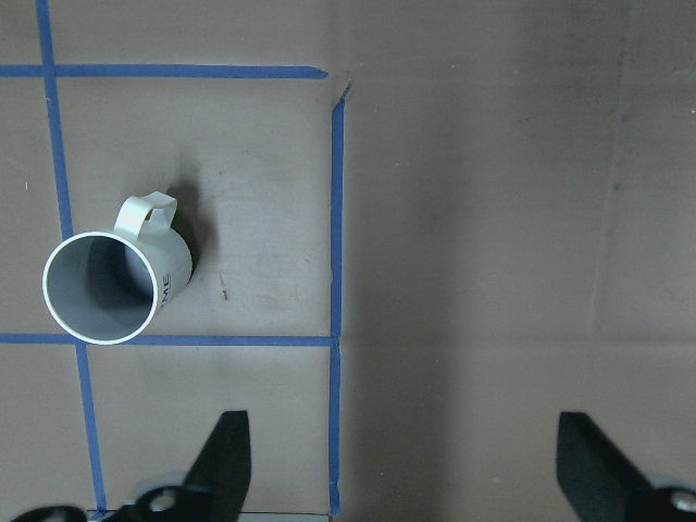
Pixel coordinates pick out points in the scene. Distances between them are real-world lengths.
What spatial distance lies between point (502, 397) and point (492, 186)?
0.206 meters

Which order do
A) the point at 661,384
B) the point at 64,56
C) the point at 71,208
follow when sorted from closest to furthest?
1. the point at 64,56
2. the point at 71,208
3. the point at 661,384

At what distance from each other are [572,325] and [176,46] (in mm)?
426

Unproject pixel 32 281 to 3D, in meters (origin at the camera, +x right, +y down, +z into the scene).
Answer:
(-0.297, 0.020, 0.463)

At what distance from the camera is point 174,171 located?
1.439 ft

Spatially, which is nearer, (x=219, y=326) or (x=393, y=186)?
(x=393, y=186)

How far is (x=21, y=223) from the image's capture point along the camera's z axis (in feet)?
1.474

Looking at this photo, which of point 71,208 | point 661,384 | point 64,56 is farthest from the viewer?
point 661,384

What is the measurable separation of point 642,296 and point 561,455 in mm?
399

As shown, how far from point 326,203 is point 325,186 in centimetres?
1.5

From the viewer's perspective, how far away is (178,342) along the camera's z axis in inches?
18.81

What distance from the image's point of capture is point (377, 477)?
515mm

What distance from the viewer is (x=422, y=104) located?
0.427 metres

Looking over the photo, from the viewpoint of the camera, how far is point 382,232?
1.486 ft

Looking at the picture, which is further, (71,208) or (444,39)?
(71,208)

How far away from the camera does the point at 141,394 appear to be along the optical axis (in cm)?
49.0

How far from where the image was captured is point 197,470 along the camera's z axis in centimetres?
11.0

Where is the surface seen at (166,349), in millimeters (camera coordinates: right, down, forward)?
(-179, 85, 480)

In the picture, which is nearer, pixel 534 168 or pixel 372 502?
pixel 534 168

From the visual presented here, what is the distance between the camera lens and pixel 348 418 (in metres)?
0.498

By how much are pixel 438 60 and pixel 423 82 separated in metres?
0.021

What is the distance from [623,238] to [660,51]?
158 millimetres

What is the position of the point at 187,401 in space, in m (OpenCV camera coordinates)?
(-0.164, 0.138, 0.492)
